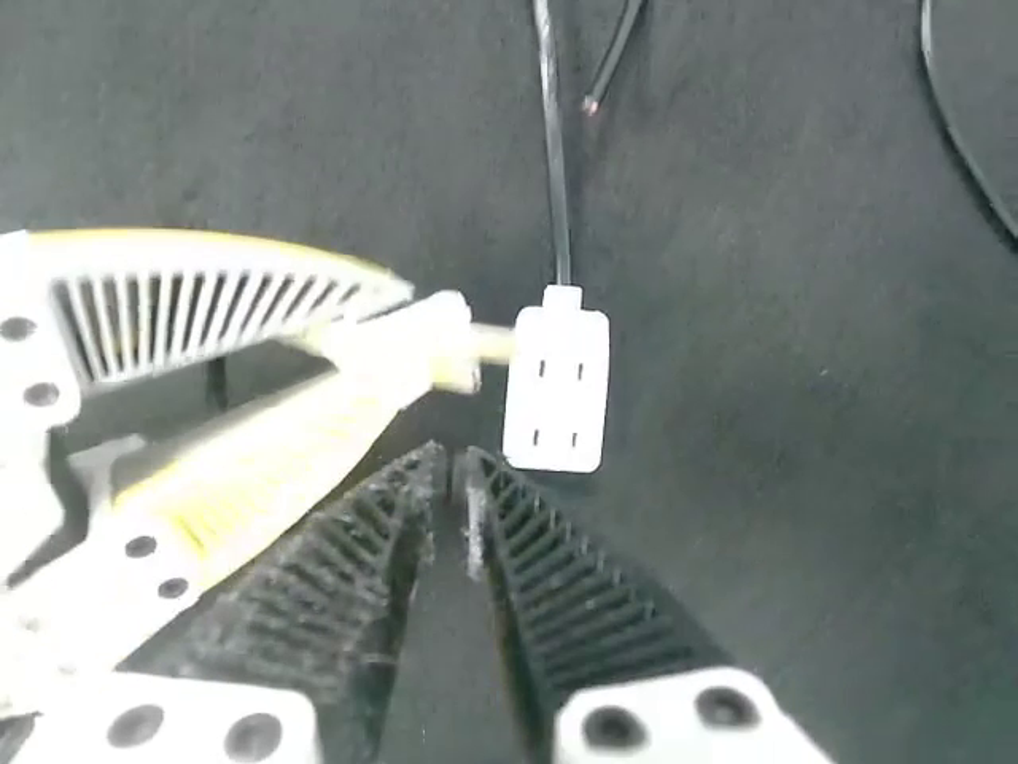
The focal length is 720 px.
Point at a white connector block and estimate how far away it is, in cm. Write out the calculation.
Location: (557, 397)
Edges: (550, 469), (567, 287)
Apparent size = √((567 - 550)² + (469 - 287)²) = 183 px
True size ≈ 5.7 cm
Depth = focal length · true size / apparent size = 720 · 5.7 / 183 = 22.4 cm
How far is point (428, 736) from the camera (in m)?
0.258
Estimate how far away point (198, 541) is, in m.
0.132
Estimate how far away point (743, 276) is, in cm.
23.7
